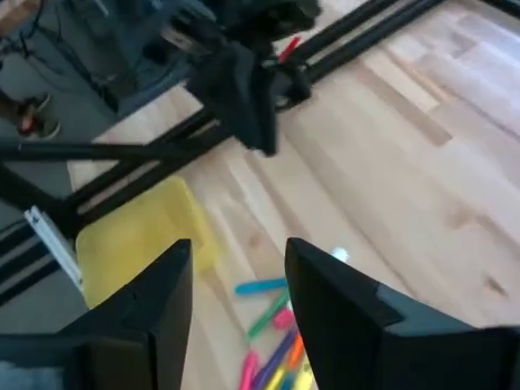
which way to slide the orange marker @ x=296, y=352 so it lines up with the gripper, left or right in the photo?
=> Left
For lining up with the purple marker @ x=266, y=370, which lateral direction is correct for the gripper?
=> Right
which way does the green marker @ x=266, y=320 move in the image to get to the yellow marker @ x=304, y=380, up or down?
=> Down
